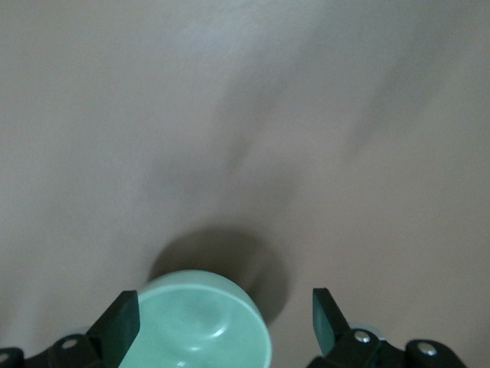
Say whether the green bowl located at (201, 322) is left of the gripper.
Yes.

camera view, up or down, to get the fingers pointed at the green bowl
Down.

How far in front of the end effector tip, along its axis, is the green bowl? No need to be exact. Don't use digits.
Ten centimetres.

